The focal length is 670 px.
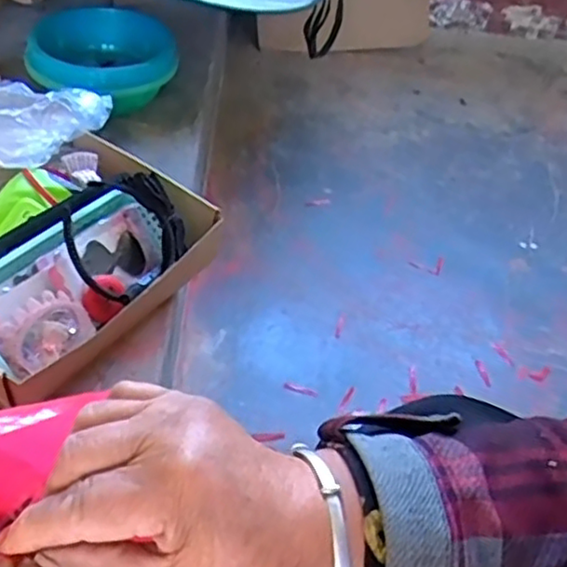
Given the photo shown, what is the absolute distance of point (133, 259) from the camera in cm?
81.7

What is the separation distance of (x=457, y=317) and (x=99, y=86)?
27.33 inches

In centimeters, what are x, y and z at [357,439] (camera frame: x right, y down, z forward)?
(3.3, 7.0, 30.8)

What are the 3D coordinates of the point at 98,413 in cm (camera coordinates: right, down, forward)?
(-7.5, 5.3, 27.1)

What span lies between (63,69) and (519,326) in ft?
2.78

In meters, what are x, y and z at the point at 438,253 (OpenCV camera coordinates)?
(0.278, -0.055, 1.229)

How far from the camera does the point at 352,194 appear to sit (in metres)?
1.34

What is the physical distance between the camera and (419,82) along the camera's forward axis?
1.72 meters

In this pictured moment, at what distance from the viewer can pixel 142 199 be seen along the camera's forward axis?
0.78 meters

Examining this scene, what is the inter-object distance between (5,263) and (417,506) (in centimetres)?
54.4

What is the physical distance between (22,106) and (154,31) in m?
0.37

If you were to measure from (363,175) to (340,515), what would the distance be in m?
1.19

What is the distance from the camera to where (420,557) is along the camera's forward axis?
0.912 ft

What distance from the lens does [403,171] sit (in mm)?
1401

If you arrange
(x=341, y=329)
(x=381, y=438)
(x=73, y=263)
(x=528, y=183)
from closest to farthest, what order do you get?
(x=381, y=438) < (x=73, y=263) < (x=341, y=329) < (x=528, y=183)

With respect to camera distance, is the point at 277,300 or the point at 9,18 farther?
the point at 9,18

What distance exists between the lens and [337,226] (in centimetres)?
125.1

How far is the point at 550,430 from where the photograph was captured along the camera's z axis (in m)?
0.34

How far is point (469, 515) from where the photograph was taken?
0.951 feet

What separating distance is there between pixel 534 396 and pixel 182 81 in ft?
2.62

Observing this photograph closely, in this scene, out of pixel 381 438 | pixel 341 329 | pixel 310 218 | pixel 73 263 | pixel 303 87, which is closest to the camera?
pixel 381 438

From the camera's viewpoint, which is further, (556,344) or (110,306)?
(556,344)

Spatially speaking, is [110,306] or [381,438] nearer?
[381,438]
